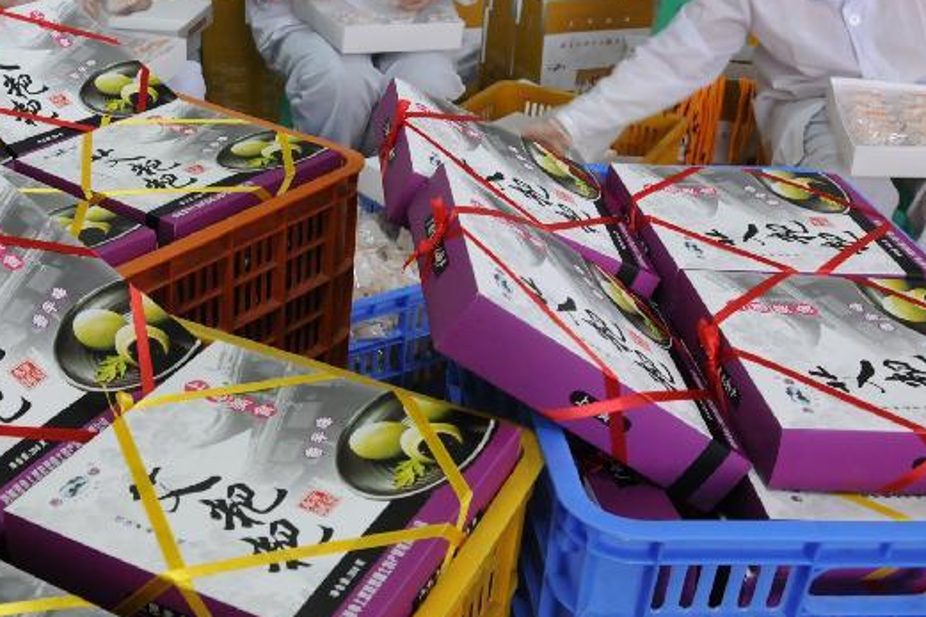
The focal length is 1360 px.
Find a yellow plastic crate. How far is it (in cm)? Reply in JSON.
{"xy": [546, 100], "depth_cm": 261.6}
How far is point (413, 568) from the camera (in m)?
0.934
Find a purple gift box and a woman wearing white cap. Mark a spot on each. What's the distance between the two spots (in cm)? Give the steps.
Purple gift box: pixel (265, 507), depth ≈ 97.2 cm
Woman wearing white cap: pixel (855, 11), depth ≈ 206.7 cm
Offset in the image plane ≈ 102.5 cm
Depth offset = 206.7 − 97.2 = 109.5 cm
Straight-line distance = √(offset in the image plane² + depth offset²) = √(102.5² + 109.5²) = 150.0 cm
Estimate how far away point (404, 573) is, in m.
0.929
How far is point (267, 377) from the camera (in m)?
1.086
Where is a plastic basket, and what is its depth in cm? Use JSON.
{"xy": [187, 274], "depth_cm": 127.0}
